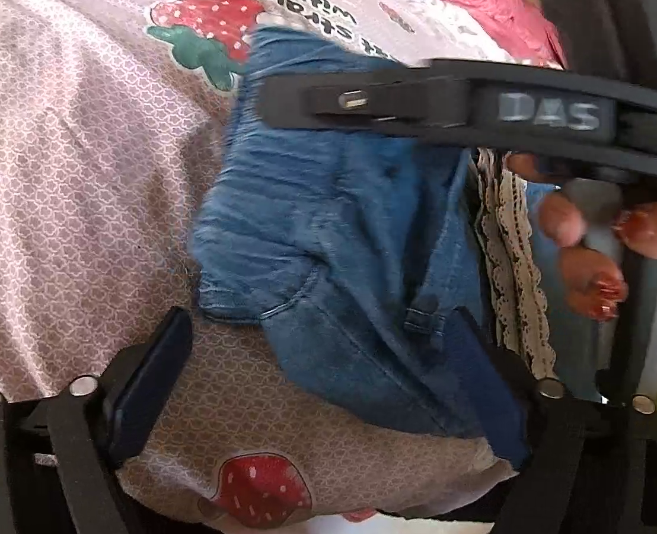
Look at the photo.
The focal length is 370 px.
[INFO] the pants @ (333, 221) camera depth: 11.0 cm
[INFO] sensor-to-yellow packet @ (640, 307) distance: Not in the image
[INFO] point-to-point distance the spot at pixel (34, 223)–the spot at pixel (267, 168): 7.8 cm
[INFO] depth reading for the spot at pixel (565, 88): 5.5 cm
